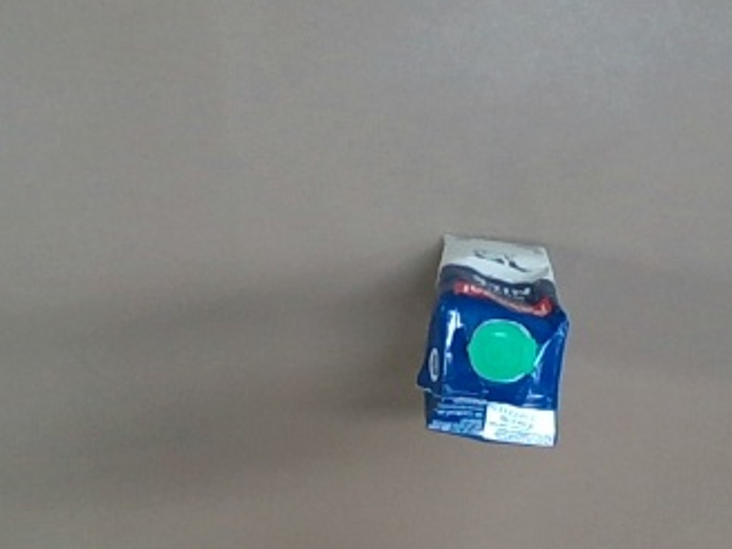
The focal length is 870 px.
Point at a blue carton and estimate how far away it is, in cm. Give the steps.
Location: (492, 367)
Edges: (429, 333), (562, 348)
Span in pixels = √((562 - 429)² + (348 - 333)²) = 134 px
Actual span ≈ 7.1 cm
Distance from the camera = focal length · actual span / span in pixels = 870 · 7.1 / 134 = 46.1 cm
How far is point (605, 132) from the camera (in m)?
0.63
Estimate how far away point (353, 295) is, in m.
0.65
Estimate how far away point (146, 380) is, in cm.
65.2
